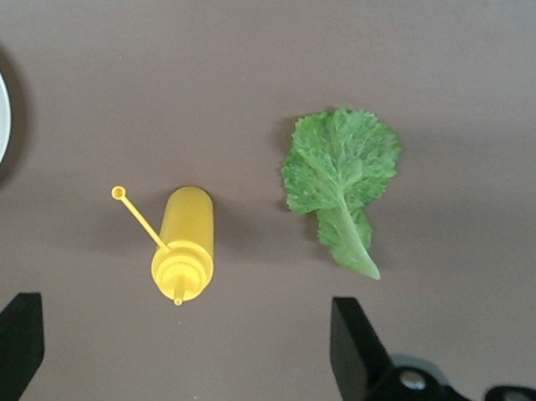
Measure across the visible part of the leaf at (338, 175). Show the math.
Physical span ≈ 14.0 cm
Edge pixels: (326, 246), (350, 109)
Span in pixels = √((350 - 326)² + (246 - 109)²) = 139 px
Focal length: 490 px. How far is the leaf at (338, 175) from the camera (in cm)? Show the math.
Depth = focal length × physical span / span in pixels = 490 × 14.0 / 139 = 49.4 cm
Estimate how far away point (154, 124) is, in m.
0.498
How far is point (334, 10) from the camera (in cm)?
47.2
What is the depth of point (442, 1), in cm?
46.8
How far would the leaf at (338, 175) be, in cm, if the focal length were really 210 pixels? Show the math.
Depth = focal length × physical span / span in pixels = 210 × 14.0 / 139 = 21.2 cm
